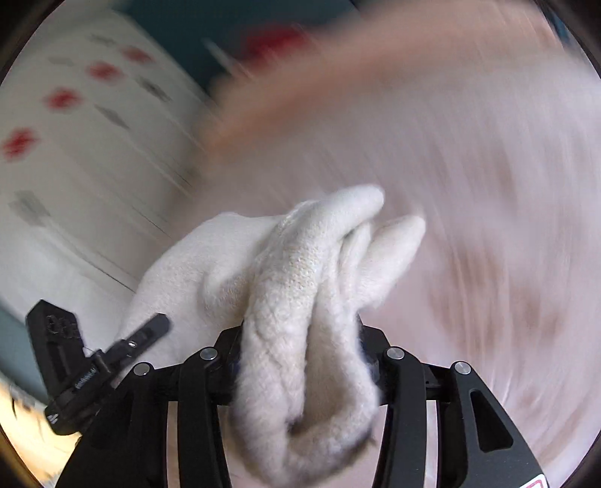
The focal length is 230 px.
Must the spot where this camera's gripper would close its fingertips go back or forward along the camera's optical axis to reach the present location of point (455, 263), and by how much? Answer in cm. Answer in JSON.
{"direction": "forward", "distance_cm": 4.4}

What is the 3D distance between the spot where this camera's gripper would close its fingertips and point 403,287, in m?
0.100

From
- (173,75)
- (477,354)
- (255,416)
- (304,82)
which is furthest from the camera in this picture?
(173,75)

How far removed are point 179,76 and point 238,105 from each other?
1.396 metres

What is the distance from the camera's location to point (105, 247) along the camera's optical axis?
2.952ft

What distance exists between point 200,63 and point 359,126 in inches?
74.42

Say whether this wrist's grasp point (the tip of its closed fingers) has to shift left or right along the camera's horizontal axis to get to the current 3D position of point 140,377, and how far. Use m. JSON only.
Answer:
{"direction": "left", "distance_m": 0.060}

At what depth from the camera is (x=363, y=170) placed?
33.3 centimetres

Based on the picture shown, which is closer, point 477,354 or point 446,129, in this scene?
point 477,354

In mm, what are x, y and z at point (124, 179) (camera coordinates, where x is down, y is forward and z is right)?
(-431, 1028, -1033)

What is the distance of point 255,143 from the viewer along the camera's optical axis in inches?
29.66

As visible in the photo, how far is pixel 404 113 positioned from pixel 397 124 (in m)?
0.049

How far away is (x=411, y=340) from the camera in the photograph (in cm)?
15.2

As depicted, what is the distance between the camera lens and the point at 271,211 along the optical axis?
41.3 centimetres

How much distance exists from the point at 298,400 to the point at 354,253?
2.80 inches

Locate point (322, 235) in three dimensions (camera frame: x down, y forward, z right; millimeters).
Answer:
(-8, 107, 10)

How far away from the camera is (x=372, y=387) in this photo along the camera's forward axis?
2.72 inches

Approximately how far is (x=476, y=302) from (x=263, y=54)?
1252 mm

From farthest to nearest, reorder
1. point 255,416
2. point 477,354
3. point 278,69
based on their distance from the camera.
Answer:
point 278,69 > point 477,354 > point 255,416

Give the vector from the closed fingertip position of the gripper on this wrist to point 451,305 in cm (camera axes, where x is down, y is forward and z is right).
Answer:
(0.3, 1.8, 11.2)

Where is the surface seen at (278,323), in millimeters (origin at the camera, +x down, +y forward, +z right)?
(26, 85, -9)

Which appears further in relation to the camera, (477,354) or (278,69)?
(278,69)

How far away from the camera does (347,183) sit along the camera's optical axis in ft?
1.099

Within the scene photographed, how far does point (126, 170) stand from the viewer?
1036mm

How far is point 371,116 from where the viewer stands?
0.441 metres

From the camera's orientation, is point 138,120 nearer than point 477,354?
No

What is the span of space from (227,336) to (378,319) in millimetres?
135
